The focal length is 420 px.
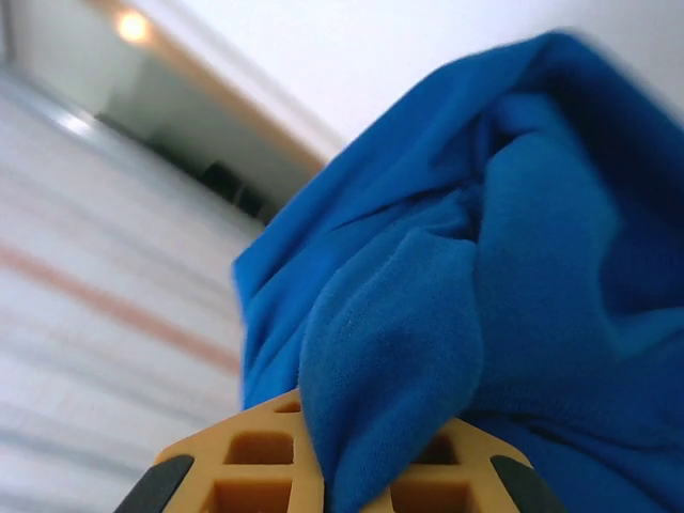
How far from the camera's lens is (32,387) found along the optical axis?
0.64 meters

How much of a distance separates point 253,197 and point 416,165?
3850 mm

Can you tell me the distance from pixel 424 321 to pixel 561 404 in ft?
0.17

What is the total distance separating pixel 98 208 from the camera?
72.7 cm

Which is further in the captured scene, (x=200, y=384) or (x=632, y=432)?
(x=200, y=384)

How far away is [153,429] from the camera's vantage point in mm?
724

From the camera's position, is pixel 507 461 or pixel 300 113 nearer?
pixel 507 461

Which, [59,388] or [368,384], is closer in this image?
[368,384]

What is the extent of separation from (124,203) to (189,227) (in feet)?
0.39

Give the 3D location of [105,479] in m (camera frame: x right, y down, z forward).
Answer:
(-0.377, 0.363, 0.672)

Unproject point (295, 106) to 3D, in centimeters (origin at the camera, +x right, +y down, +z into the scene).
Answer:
(-6.5, -21.9, 62.3)

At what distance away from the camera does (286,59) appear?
0.55m

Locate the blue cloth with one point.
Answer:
(481, 278)

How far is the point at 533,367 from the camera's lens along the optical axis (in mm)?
87

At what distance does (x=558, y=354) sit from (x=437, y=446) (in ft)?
0.12

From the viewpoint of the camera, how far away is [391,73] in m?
0.51

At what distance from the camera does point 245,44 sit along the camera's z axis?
1.809 ft

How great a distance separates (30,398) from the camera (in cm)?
63.5
